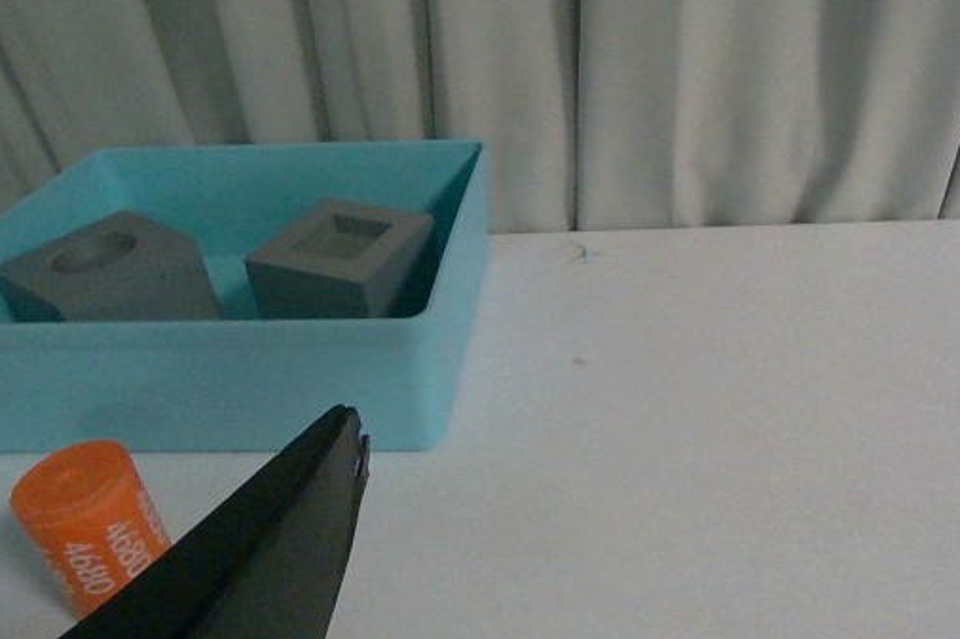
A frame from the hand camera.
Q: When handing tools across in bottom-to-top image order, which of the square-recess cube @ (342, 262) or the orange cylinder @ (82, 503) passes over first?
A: the orange cylinder
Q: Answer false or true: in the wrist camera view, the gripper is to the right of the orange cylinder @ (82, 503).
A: true
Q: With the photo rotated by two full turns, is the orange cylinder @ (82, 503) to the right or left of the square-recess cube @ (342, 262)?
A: left
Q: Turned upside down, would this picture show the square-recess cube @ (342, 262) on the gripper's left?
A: no
